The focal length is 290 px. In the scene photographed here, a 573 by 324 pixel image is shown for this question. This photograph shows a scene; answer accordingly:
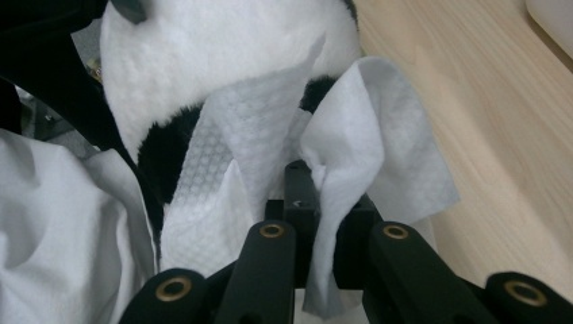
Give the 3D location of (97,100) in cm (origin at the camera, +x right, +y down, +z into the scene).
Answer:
(-28.9, -9.6, 44.8)

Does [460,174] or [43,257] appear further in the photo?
[43,257]

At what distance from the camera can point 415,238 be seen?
0.068 metres

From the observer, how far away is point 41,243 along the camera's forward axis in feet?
0.863

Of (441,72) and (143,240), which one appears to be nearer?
(441,72)

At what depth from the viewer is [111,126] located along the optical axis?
0.487 meters

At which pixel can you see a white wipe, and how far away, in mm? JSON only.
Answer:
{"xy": [352, 155], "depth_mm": 85}

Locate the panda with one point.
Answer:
(203,46)

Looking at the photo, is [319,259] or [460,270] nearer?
[319,259]

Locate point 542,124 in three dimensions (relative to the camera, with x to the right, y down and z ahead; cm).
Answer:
(18.2, -2.7, 20.7)

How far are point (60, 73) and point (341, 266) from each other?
0.458 meters

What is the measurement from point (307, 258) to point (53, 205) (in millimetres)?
313

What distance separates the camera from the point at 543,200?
0.614 feet

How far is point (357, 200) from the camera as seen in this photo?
0.079 m

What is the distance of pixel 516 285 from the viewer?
0.055m

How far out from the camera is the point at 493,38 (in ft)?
0.793

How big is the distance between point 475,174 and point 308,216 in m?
0.176

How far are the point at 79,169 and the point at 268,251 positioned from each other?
12.46 inches

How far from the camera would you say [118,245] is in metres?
0.278
